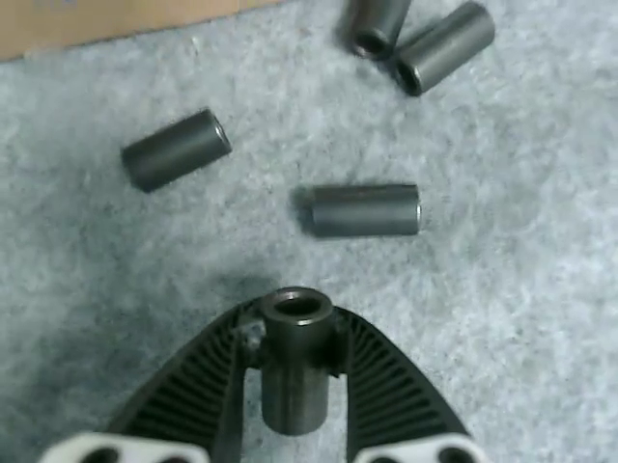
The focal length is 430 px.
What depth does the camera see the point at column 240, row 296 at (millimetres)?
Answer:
152 millimetres
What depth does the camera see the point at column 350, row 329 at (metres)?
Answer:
0.111 metres
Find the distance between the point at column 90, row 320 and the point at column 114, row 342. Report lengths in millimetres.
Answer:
12 millimetres
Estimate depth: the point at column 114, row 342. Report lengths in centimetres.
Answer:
15.1 centimetres
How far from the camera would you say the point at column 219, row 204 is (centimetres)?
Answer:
16.1 centimetres
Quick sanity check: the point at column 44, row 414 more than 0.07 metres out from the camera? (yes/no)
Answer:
Yes
